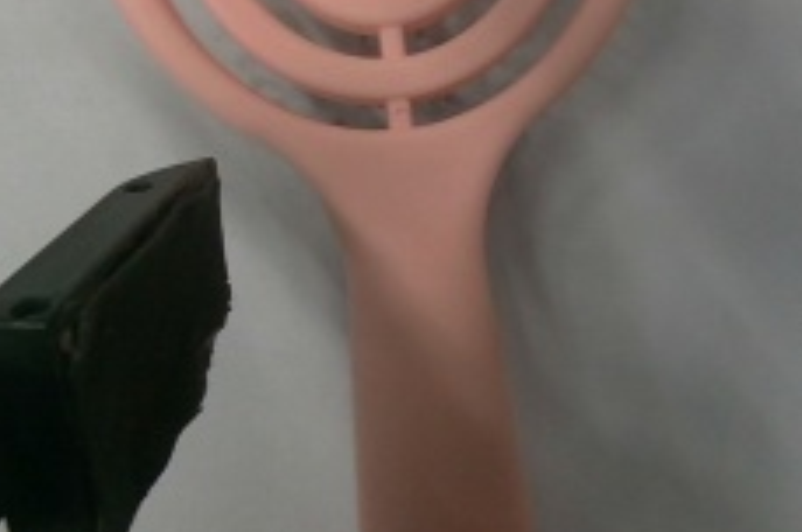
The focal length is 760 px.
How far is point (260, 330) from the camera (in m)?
0.128
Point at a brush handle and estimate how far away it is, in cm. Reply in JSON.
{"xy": [439, 474], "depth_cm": 10.4}
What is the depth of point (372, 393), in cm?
10.6
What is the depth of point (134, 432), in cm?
7.2
